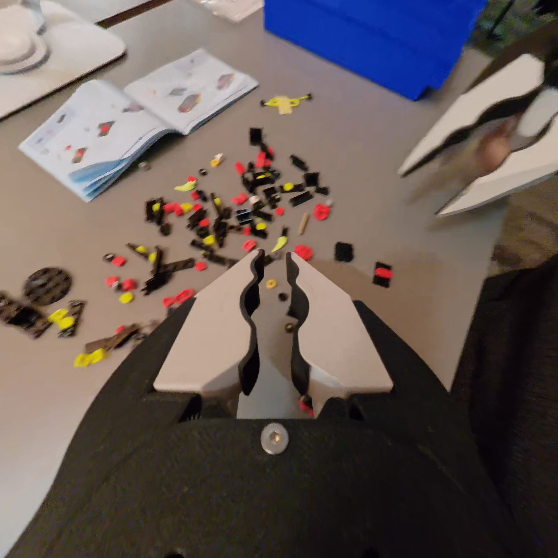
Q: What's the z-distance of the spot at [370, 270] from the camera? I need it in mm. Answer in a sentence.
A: The depth is 235 millimeters.
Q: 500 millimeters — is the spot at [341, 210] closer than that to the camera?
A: yep
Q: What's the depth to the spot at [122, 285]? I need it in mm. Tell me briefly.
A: Depth: 196 millimeters.
